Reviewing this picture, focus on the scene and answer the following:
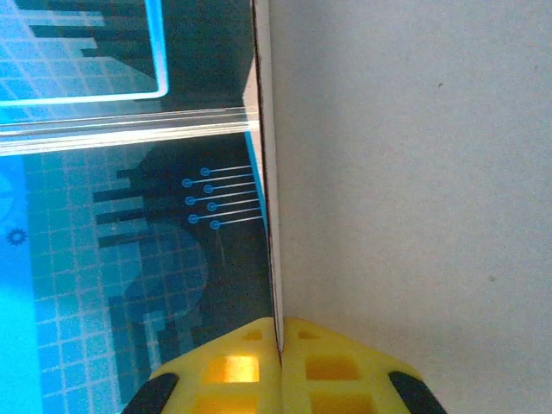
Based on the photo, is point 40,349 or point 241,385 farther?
point 40,349

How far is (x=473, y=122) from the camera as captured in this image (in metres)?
0.08

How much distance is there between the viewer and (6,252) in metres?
0.56

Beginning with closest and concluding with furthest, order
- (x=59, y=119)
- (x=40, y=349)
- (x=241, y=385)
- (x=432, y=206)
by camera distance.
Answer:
(x=241, y=385), (x=432, y=206), (x=40, y=349), (x=59, y=119)

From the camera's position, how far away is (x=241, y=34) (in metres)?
0.49

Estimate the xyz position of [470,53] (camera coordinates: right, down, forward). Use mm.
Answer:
(45, -36, 77)

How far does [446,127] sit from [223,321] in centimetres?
60.1

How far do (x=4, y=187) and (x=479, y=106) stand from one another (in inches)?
28.68

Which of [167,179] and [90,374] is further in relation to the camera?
[167,179]

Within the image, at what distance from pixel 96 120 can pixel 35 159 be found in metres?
0.13

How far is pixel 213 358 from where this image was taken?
0.230ft

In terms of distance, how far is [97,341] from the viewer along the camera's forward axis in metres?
0.56

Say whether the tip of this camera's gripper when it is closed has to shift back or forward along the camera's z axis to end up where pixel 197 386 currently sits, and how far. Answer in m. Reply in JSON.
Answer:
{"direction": "back", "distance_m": 0.033}

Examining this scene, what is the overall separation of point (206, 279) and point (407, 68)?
599 mm

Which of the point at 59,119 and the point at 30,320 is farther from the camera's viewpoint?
the point at 59,119

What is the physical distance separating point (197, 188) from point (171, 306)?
0.748ft

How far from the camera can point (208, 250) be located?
644 mm

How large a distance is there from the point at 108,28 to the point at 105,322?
45.5 centimetres

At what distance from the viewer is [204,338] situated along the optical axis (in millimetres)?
605

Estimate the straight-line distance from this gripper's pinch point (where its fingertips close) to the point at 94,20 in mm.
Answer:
484

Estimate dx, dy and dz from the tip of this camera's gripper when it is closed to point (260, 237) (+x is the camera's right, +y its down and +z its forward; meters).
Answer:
(-0.034, 0.019, 0.583)

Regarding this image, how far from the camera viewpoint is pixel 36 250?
1.879 feet

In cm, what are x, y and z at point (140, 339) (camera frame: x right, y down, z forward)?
(-23.7, 22.2, 57.9)

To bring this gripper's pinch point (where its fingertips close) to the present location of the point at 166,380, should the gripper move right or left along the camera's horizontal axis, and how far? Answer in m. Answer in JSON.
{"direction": "left", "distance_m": 0.022}

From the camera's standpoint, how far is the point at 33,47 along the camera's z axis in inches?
17.27

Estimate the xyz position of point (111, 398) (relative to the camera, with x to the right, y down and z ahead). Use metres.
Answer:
(-0.272, 0.308, 0.548)

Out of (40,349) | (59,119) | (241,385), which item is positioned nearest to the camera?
(241,385)
